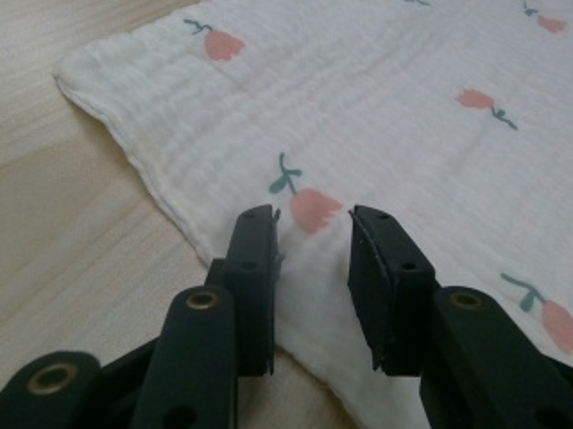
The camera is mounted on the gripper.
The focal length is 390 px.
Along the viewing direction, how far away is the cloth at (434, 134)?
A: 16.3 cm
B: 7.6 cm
A
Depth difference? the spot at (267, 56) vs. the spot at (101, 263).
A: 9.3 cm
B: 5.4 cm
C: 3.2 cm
B
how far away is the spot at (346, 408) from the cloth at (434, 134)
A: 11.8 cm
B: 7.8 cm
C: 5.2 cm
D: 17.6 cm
A
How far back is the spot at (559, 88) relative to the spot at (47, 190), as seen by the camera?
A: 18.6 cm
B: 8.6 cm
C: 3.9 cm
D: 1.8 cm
B
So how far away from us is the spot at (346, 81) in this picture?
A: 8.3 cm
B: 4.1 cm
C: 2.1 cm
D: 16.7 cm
D
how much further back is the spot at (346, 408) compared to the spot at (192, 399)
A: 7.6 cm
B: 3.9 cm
B
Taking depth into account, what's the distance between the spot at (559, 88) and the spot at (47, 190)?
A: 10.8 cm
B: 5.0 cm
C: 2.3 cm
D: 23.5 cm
D
